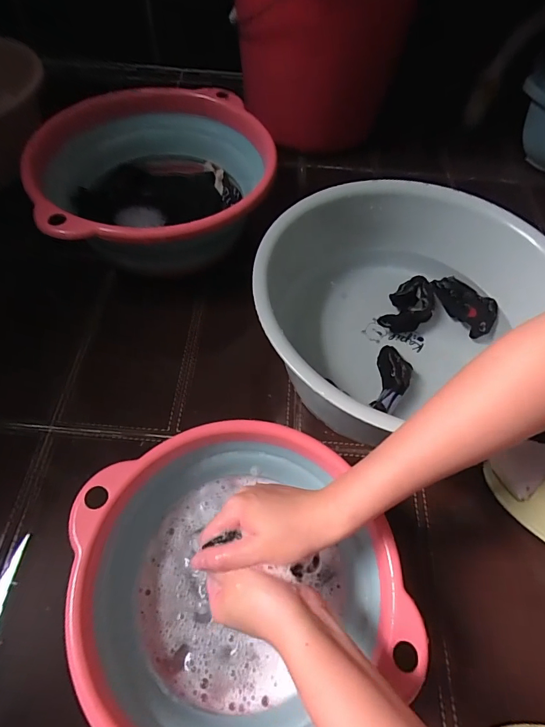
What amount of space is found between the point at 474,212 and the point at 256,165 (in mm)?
365

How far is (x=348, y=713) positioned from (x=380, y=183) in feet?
1.879

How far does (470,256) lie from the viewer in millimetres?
588

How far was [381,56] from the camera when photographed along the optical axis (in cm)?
78.2

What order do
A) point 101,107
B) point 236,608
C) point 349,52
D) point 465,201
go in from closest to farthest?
point 236,608, point 465,201, point 101,107, point 349,52

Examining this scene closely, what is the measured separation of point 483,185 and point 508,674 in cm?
80.3

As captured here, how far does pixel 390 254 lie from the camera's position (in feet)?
2.023

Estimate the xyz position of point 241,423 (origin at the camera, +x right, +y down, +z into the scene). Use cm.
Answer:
(-3.1, 6.1, 41.0)

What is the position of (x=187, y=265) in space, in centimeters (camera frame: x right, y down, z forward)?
(-12.9, -14.8, 61.2)

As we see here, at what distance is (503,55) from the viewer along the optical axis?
86.9 centimetres

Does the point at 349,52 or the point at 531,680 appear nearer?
the point at 531,680

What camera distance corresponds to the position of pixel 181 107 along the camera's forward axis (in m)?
0.678

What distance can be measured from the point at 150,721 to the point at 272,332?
338 mm

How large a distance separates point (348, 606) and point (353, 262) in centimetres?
44.7

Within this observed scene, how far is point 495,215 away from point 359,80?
0.512m

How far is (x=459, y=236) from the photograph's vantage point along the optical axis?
58.0 cm

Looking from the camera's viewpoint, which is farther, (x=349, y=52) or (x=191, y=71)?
(x=191, y=71)

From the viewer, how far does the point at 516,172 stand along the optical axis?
0.839m

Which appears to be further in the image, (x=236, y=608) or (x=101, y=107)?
(x=101, y=107)

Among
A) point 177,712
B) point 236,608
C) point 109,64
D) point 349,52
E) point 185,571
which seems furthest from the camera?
point 109,64

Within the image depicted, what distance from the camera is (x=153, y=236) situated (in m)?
0.512

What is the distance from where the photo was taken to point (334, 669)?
240 mm

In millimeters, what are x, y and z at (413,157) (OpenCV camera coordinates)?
(309, -453, 891)
